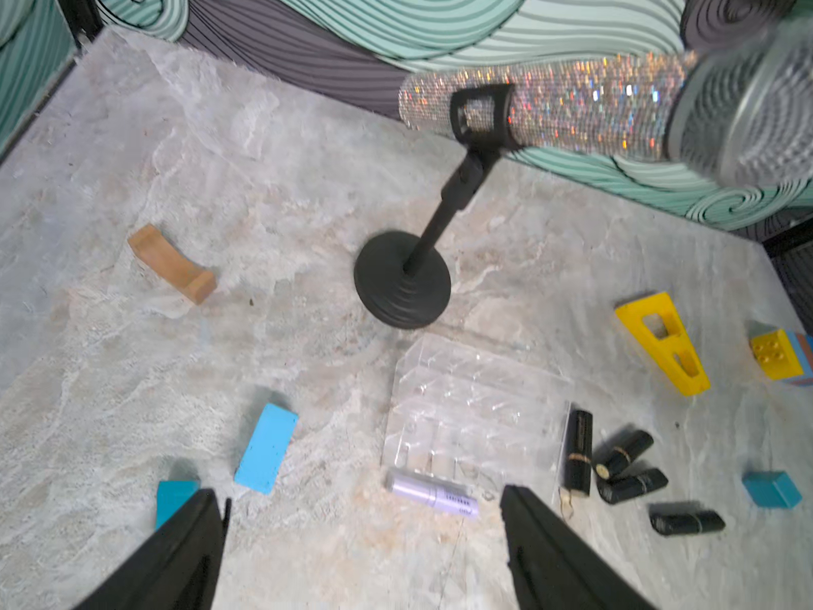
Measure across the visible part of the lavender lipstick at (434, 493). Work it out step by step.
Physical size ≈ 8.4 cm
Endpoints: (386, 477), (478, 509)
Size in the image = √((478 − 386)² + (509 − 477)²) = 97 px
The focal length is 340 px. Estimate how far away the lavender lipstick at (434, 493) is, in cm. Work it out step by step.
Distance from the camera = focal length × physical size / size in the image = 340 × 8.4 / 97 = 29.4 cm
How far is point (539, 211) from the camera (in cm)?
50.4
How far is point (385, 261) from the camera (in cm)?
37.1
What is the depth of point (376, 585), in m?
0.269
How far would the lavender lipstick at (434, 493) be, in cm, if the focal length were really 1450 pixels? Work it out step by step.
Distance from the camera = focal length × physical size / size in the image = 1450 × 8.4 / 97 = 125.6 cm
